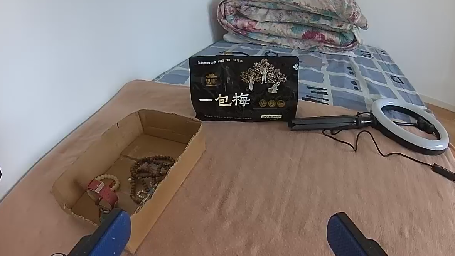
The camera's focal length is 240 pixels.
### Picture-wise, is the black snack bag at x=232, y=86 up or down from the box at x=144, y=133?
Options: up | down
up

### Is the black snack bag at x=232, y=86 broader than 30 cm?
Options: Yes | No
No

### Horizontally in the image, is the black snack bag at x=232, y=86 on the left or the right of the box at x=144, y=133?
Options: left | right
right

